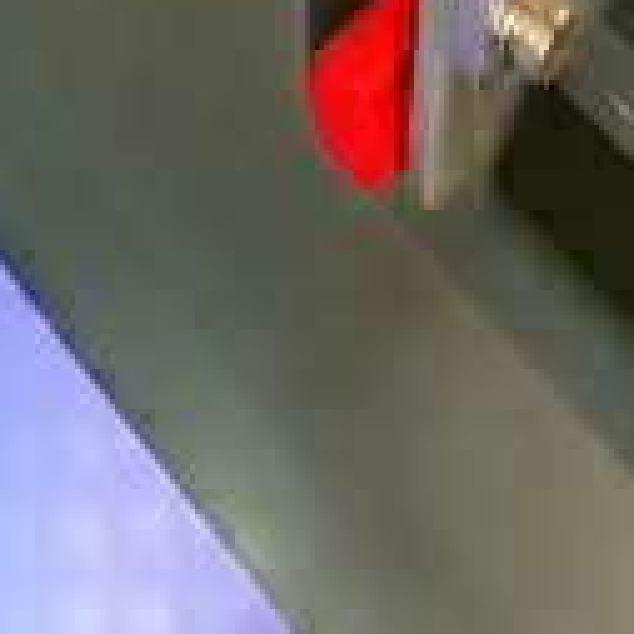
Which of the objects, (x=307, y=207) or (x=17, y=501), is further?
(x=307, y=207)

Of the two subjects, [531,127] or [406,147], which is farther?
[531,127]

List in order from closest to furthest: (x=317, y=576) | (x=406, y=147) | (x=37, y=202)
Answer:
1. (x=406, y=147)
2. (x=317, y=576)
3. (x=37, y=202)

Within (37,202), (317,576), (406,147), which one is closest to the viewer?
(406,147)

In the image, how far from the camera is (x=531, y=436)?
0.222m

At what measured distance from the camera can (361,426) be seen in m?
0.221

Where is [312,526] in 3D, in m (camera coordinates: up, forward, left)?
(-0.042, 0.213, 0.001)

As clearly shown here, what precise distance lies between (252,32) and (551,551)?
150 mm

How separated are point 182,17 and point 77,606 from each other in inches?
5.99

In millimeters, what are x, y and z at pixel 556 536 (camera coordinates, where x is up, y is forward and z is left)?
(-45, 214, -66)

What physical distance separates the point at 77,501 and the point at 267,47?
5.33 inches

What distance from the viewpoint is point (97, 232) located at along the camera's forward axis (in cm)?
23.3

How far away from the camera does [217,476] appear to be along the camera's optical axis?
21.6 cm

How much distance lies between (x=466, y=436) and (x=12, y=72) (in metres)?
0.163

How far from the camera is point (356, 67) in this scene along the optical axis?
14.0 centimetres

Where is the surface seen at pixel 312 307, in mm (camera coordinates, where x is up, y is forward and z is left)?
(2, 229, 1)

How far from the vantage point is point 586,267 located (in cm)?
23.1

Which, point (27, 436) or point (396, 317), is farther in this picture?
point (396, 317)

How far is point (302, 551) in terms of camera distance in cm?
21.1

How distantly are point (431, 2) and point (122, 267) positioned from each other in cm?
14.0

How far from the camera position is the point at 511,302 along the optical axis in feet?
0.761

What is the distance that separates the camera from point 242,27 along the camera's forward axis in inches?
9.97

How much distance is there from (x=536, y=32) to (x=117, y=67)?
17.1cm
